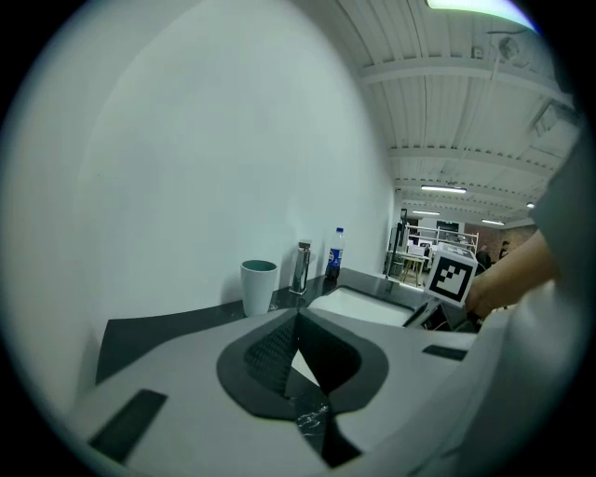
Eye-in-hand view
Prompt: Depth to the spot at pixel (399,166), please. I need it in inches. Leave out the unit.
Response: 128

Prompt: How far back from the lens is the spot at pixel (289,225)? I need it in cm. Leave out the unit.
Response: 55

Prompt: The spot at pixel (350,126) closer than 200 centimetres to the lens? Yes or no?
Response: yes

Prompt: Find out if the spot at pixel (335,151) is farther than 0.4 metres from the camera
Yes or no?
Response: yes

